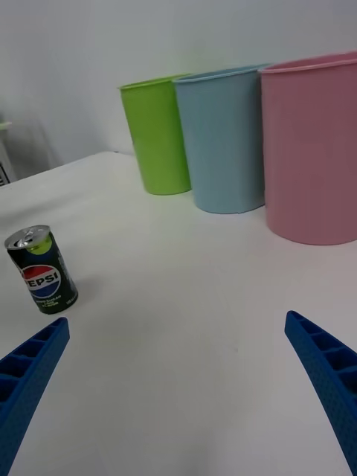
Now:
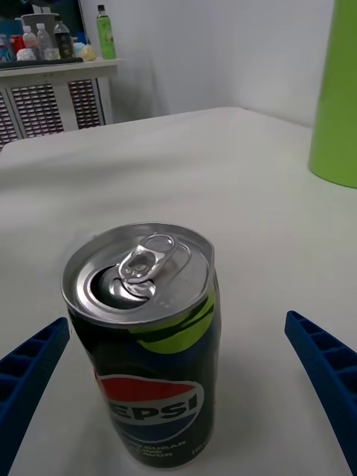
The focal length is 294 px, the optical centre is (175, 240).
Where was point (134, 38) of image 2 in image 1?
[17, 101]
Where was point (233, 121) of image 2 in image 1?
[105, 163]
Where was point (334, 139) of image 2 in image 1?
[146, 170]
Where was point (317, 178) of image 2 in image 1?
[147, 192]
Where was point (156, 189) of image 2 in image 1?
[51, 220]
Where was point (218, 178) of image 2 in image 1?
[90, 205]
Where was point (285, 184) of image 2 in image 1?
[128, 200]
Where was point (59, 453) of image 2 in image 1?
[17, 323]
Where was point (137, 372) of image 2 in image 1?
[32, 262]
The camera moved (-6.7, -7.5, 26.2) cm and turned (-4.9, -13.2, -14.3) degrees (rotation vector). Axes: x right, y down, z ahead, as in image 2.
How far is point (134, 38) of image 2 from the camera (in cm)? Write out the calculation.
Same point in image 1: (17, 101)
Lens distortion: too large to triangulate
Estimated depth ≈ 147.1 cm
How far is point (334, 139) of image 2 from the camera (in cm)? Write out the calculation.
Same point in image 1: (146, 170)
Lens distortion: small
With the camera's turn undone = (146, 170) rotated by (4.9, 13.2, 14.3) degrees = (236, 145)
Parallax in x = 236 - 334 = -98 px
Pixels from centre = 236 - 175 = 61 px
Depth = (focal length · move right - pixels from centre · move ahead) / parallax = (294 · (-6.7) - 61 · 26.2) / (-98) = (-1969.8 - 1598.2) / (-98) = -3568 / (-98) = 36.4 cm
